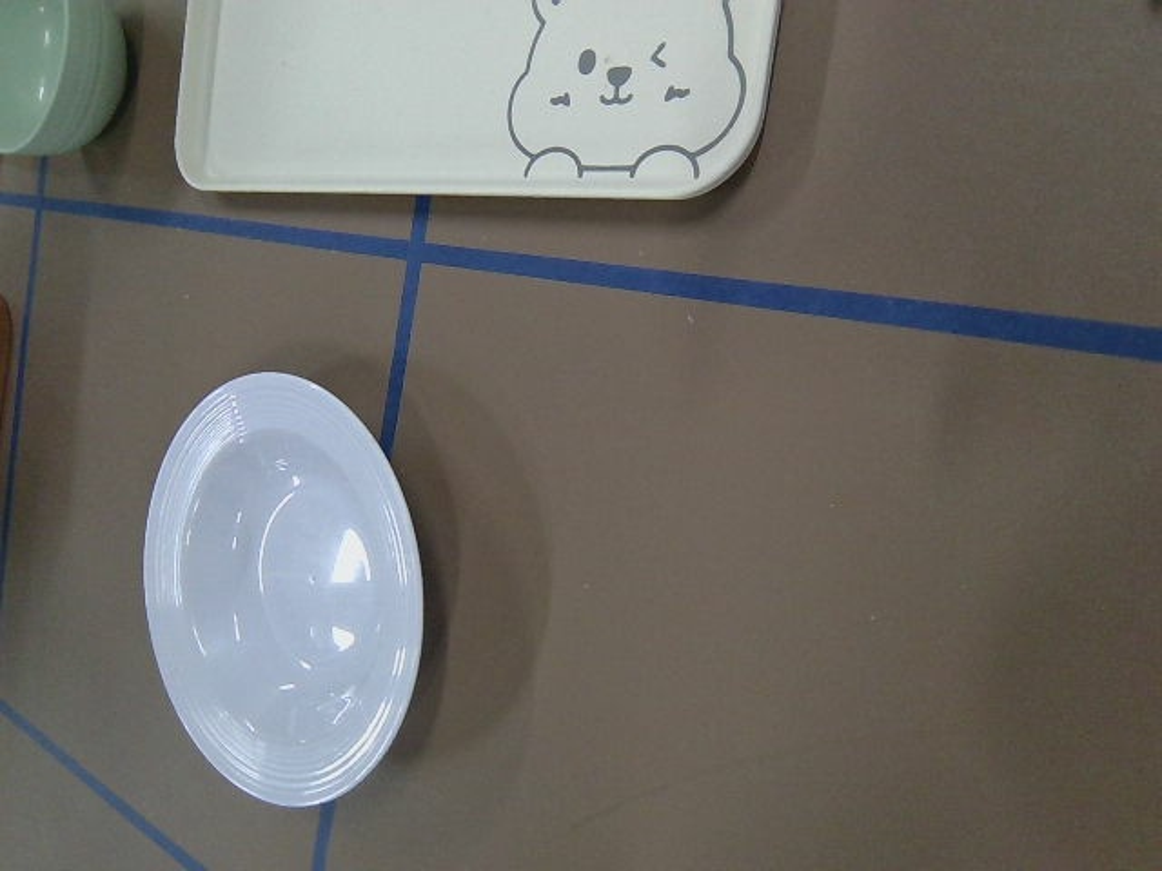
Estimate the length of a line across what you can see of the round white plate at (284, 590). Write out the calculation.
True span: about 22.0 cm
Edge pixels: (283, 374), (283, 804)
Span in the image = 804 - 374 = 430 px
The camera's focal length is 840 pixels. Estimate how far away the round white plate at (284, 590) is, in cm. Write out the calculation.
Distance = focal length * true span / span in the image = 840 * 22.0 / 430 = 43.0 cm
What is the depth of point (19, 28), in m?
0.57
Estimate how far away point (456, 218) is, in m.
0.41
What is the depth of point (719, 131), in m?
0.33
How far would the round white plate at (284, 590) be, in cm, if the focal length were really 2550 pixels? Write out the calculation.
Distance = focal length * true span / span in the image = 2550 * 22.0 / 430 = 130.5 cm
